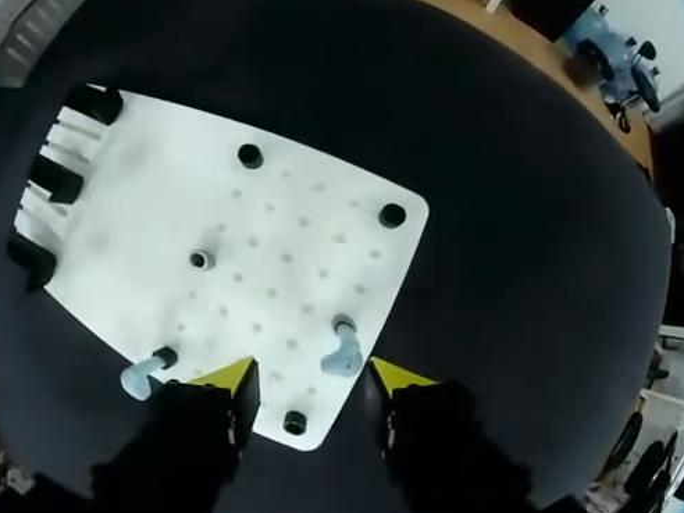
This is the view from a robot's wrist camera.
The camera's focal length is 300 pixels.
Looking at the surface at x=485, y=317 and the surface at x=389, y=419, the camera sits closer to the surface at x=389, y=419.
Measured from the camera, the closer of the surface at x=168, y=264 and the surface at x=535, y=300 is the surface at x=168, y=264.
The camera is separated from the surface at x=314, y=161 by 15 cm.
